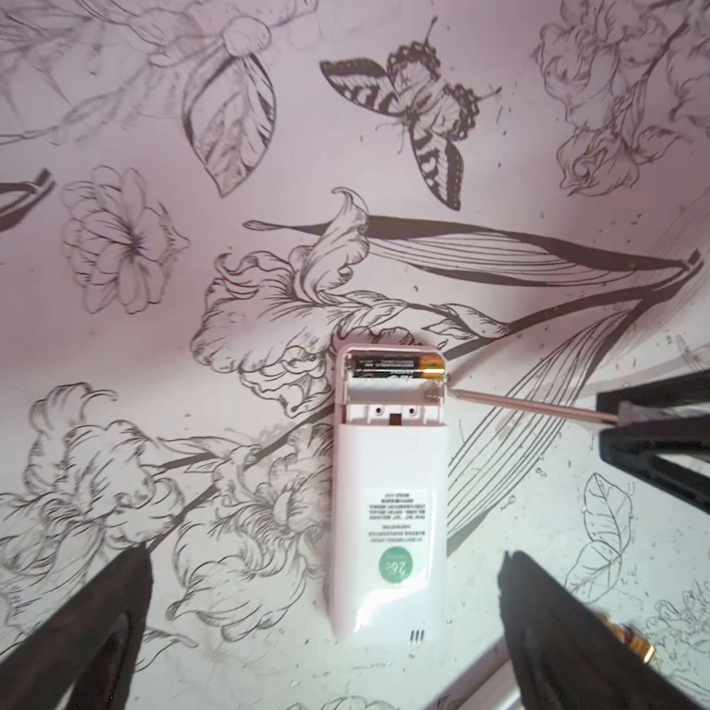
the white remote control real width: 53mm
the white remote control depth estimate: 182mm
